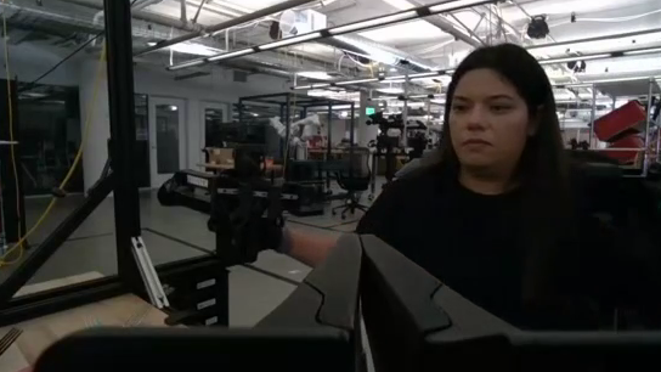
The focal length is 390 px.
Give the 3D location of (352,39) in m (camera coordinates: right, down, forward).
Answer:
(0.276, -1.797, 4.824)

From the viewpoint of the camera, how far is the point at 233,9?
4.493 meters

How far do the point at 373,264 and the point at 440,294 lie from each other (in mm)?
19

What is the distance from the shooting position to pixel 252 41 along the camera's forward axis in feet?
15.806

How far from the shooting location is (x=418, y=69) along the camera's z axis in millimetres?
5070

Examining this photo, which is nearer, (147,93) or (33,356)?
(33,356)

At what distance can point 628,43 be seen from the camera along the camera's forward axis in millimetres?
4534

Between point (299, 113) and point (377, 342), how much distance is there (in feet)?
15.909

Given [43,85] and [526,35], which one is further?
[526,35]

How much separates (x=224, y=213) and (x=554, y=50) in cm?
511.5

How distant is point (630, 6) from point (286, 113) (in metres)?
4.031

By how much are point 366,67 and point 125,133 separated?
15.284ft

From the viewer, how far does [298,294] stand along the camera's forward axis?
0.069 m

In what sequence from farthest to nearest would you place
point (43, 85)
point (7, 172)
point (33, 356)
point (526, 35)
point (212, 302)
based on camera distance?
point (526, 35) > point (43, 85) > point (7, 172) > point (212, 302) > point (33, 356)

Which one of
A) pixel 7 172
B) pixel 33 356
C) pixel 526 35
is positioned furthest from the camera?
pixel 526 35

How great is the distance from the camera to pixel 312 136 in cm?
459.8

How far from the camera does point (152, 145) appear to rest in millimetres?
4807

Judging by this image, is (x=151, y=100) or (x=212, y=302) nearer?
(x=212, y=302)

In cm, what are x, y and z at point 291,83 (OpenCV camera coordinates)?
(-51.8, -135.1, 517.6)

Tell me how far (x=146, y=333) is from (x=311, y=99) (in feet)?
15.839

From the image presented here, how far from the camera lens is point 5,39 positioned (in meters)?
4.080

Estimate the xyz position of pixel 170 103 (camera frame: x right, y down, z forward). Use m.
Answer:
(-1.993, -1.025, 4.892)

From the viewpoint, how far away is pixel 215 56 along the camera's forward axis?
4795 millimetres
